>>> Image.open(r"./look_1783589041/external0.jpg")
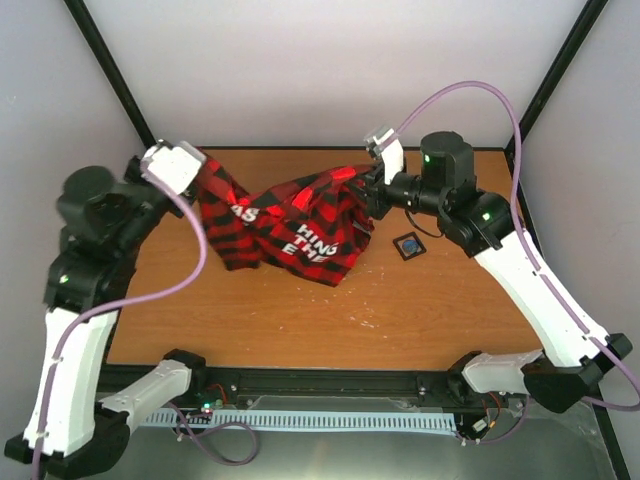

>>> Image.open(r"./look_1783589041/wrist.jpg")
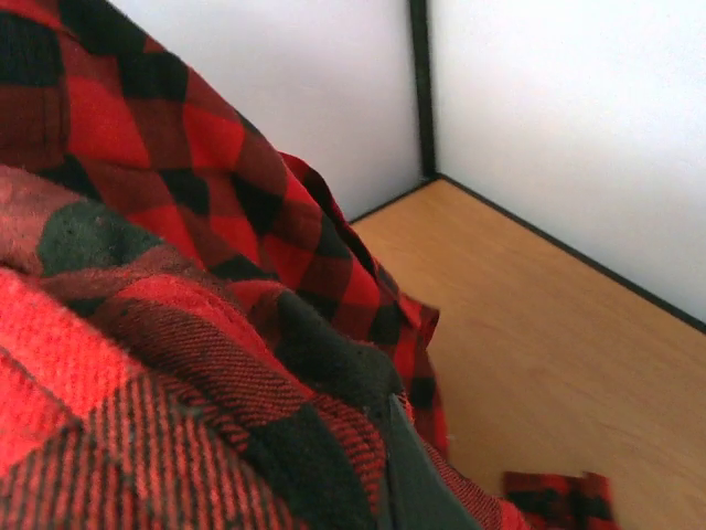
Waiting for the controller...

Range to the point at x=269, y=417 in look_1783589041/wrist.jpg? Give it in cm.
roughly 6.6 centimeters
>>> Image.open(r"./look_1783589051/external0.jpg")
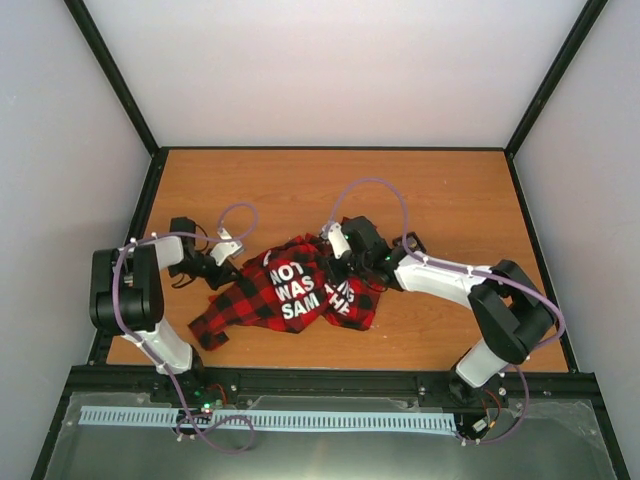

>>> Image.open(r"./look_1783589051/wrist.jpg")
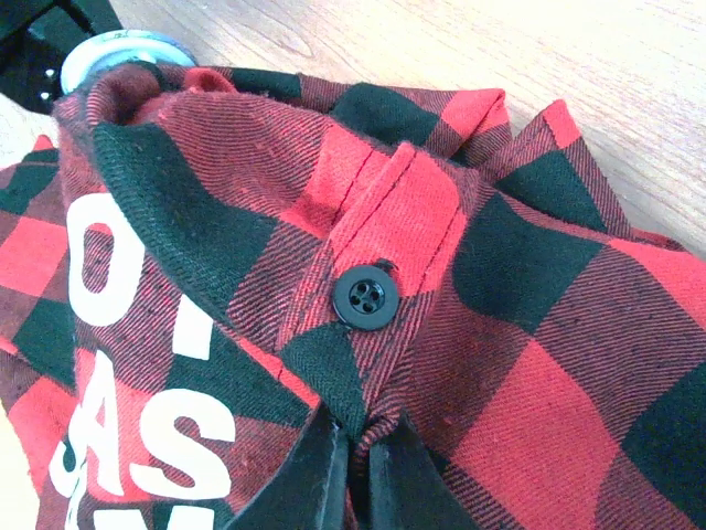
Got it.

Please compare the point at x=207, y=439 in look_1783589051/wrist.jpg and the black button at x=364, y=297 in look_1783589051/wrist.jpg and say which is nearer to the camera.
the black button at x=364, y=297 in look_1783589051/wrist.jpg
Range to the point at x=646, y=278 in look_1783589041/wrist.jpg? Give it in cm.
roughly 61.0 centimeters
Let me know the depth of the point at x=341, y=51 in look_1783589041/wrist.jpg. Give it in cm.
roughly 72.2 centimeters
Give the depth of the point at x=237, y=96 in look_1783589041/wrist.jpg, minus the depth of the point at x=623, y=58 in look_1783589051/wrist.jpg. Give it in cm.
46.9 centimeters
